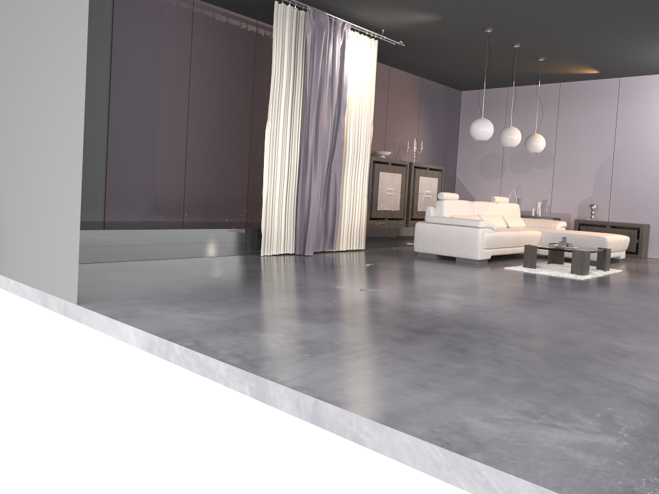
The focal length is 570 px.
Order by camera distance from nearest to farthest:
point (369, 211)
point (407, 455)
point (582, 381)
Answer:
point (407, 455)
point (582, 381)
point (369, 211)

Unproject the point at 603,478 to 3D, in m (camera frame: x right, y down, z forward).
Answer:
(0.77, 0.73, 1.60)

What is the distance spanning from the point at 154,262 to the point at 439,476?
164 inches

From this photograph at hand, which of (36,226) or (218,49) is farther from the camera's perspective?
(218,49)

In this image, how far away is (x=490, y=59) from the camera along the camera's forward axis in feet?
29.4

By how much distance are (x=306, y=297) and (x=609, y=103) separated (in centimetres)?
798

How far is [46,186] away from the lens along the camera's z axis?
3.71 m

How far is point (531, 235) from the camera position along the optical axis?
7826 millimetres

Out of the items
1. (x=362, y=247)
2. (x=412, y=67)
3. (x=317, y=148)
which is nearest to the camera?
(x=317, y=148)

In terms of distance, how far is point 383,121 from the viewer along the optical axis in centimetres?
981

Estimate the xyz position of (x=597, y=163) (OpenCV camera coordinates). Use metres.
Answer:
(4.66, -0.96, 9.90)

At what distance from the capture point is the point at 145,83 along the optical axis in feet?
21.3

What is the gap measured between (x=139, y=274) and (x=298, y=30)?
3.51 metres

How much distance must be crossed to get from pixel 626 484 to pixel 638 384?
41.7 inches

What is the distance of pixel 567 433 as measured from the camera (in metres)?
1.90

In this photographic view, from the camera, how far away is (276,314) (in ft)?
11.4

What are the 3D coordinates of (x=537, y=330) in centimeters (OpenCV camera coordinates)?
(126, 67, 344)

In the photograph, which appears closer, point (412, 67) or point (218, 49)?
point (218, 49)

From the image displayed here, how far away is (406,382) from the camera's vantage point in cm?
232

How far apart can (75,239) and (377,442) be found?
7.69 feet

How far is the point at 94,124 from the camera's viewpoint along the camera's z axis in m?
6.10

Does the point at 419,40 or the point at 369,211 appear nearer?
the point at 419,40

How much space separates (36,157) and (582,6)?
5759 mm
